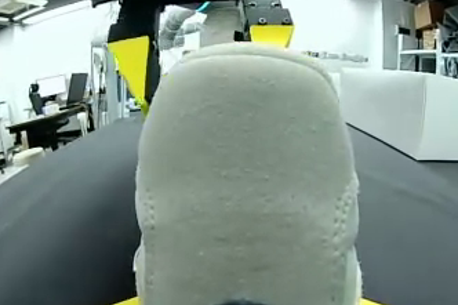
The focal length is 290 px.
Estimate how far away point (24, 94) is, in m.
4.015
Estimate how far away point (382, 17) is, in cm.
390.9
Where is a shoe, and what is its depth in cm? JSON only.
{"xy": [250, 171], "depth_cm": 6.8}
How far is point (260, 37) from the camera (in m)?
0.134
